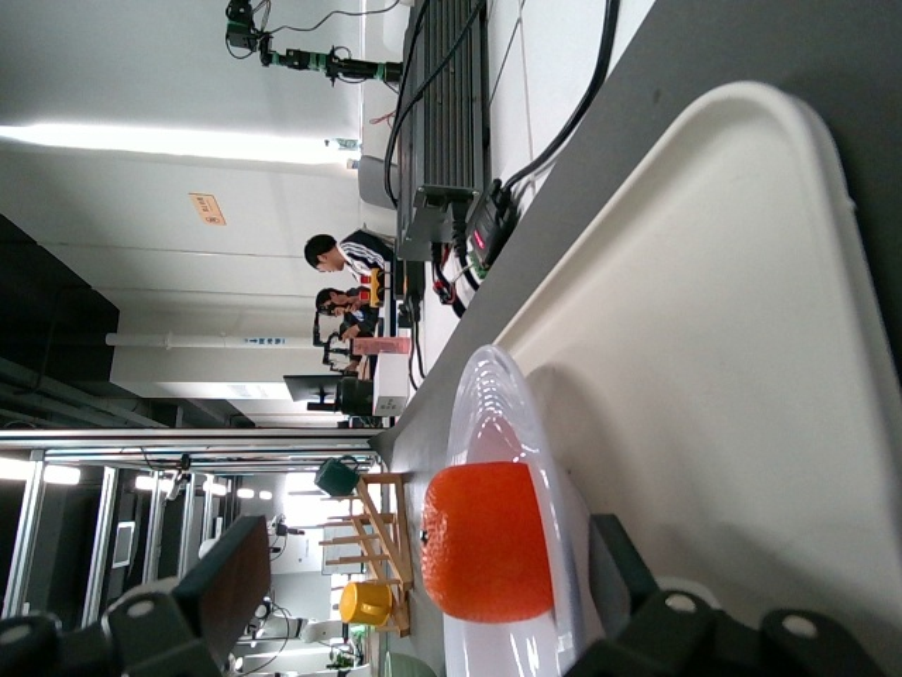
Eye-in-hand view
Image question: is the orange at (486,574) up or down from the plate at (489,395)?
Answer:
down
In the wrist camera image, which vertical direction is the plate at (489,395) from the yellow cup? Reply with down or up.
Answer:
up
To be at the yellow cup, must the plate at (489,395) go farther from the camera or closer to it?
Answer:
farther
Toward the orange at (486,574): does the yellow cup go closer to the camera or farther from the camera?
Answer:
closer
